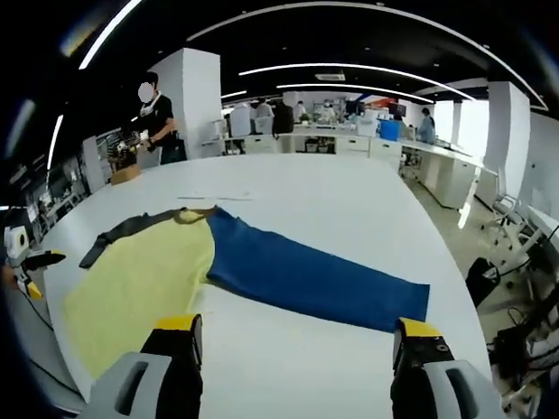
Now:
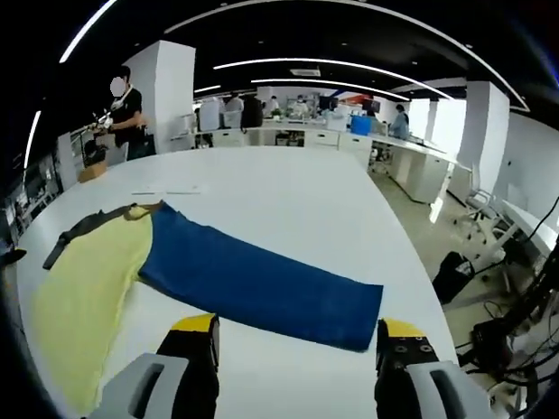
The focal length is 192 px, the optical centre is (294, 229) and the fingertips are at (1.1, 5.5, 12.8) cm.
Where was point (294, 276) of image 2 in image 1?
[355, 277]
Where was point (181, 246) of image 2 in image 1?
[246, 250]
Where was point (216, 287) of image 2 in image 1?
[289, 288]
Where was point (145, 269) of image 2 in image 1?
[214, 272]
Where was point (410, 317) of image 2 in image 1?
[444, 316]
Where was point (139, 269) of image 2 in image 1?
[207, 272]
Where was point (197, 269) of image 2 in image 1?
[268, 272]
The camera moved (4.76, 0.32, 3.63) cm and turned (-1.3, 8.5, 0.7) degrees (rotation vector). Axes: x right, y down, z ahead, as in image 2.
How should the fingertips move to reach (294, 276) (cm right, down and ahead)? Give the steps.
Same point in image 1: (355, 277)
Lens distortion: too large to triangulate
Estimated depth ≈ 21.5 cm
Right of the camera = (x - centre x) · depth / focal length = (294 - 294) · 21.5 / 192 = 0.0 cm
Down from the camera = (y - centre y) · depth / focal length = (276 - 229) · 21.5 / 192 = 5.3 cm
From the fingertips = (right, down, depth) - fingertips = (0.0, 5.3, 21.5) - (1.1, 5.5, 12.8) = (-1.1, -0.2, 8.7) cm
Between the fingers? no
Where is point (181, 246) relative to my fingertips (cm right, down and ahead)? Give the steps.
Same point in image 1: (246, 250)
Lens distortion: too large to triangulate
Estimated depth ≈ 24.3 cm
Right of the camera ≈ -16.5 cm
Down from the camera ≈ 2.3 cm
From the fingertips = (right, down, depth) - fingertips = (-16.5, 2.3, 24.3) - (1.1, 5.5, 12.8) = (-17.6, -3.2, 11.5) cm
Between the fingers? no
